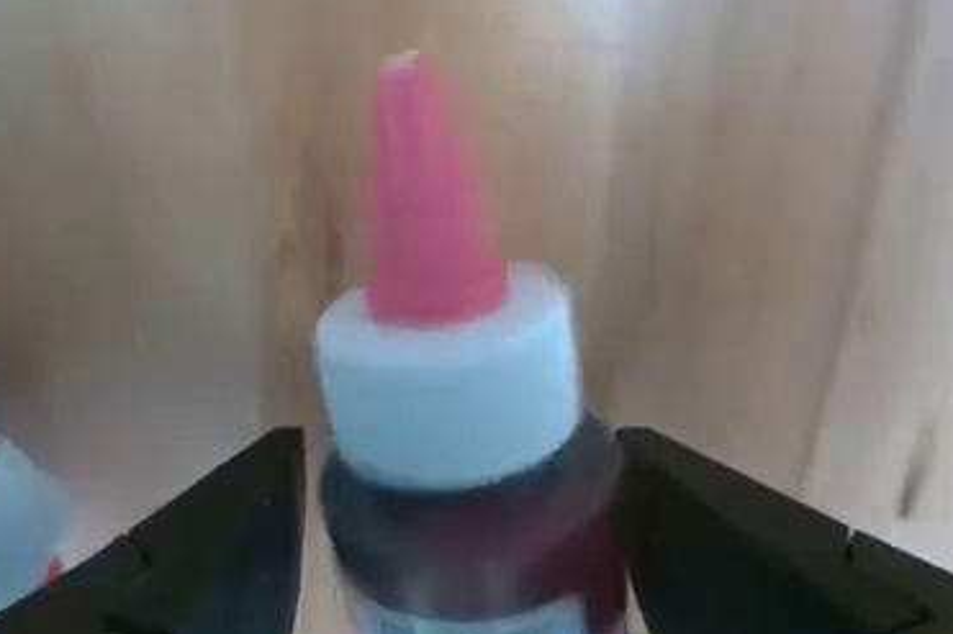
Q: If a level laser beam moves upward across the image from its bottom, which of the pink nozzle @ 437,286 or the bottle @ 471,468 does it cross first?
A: the bottle
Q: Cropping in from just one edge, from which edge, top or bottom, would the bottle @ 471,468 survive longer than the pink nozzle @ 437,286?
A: top
